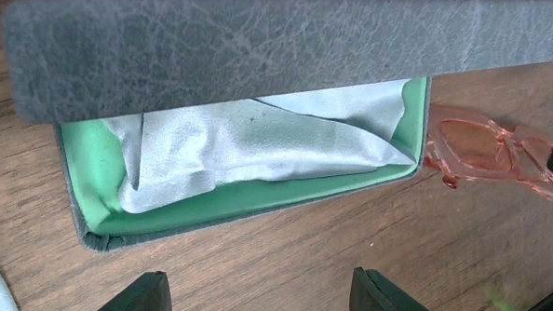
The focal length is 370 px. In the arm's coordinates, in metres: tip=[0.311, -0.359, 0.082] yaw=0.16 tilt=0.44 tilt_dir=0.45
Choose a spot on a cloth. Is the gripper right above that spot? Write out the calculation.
Cloth: at (185, 151)
Going straight down, the gripper lands at: (196, 200)
Error right in the image ≈ -0.004 m
Error up in the image ≈ 0.024 m
Image right, in the arm's axes = (cos(yaw), sin(yaw)) = (cos(0.16), sin(0.16)) = (0.987, 0.159)
Image up, in the arm's axes = (-sin(yaw), cos(yaw)) = (-0.159, 0.987)
Move = error right * image right + error up * image up = -0.004 * (0.987, 0.159) + 0.024 * (-0.159, 0.987) = (-0.008, 0.023) m
New position = tip + move = (0.311, -0.359) + (-0.008, 0.023) = (0.303, -0.336) m
Distance to move = sqrt((-0.008)^2 + 0.023^2) = 0.024 m
Lined up (within 0.02 m)? 0.024 >= 0.02, so no
